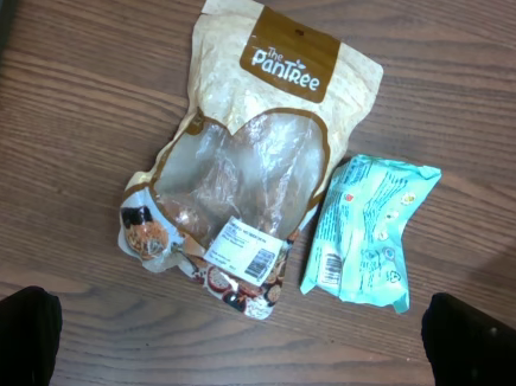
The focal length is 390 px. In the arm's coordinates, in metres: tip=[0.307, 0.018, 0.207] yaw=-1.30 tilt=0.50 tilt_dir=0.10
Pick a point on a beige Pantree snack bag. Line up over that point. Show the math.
Beige Pantree snack bag: at (217, 208)
Spot straight below the gripper: (212, 229)
Gap right in the picture ≈ 0.003 m
Gap up in the picture ≈ 0.015 m
Picture right, in the arm's axes = (cos(yaw), sin(yaw)) = (cos(-1.30), sin(-1.30)) = (0.267, -0.964)
Picture up, in the arm's axes = (-sin(yaw), cos(yaw)) = (0.964, 0.267)
Move = gap right × picture right + gap up × picture up = 0.003 × (0.267, -0.964) + 0.015 × (0.964, 0.267) = (0.015, 0.001) m
Target = tip + move = (0.307, 0.018) + (0.015, 0.001) = (0.322, 0.019) m
Distance to move = √(0.015² + 0.001²) = 0.015 m
Lined up already (within 0.02 m)? 0.015 < 0.02, so yes
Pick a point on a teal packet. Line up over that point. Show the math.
Teal packet: at (381, 188)
Spot straight below the gripper: (212, 229)
Gap right in the picture ≈ 0.124 m
Gap up in the picture ≈ 0.031 m
Picture right, in the arm's axes = (cos(yaw), sin(yaw)) = (cos(-1.30), sin(-1.30)) = (0.267, -0.964)
Picture up, in the arm's axes = (-sin(yaw), cos(yaw)) = (0.964, 0.267)
Move = gap right × picture right + gap up × picture up = 0.124 × (0.267, -0.964) + 0.031 × (0.964, 0.267) = (0.063, -0.111) m
Target = tip + move = (0.307, 0.018) + (0.063, -0.111) = (0.370, -0.093) m
Distance to move = √(0.063² + (-0.111)²) = 0.128 m
Lined up already (within 0.02 m)? 0.128 ≥ 0.02, so no
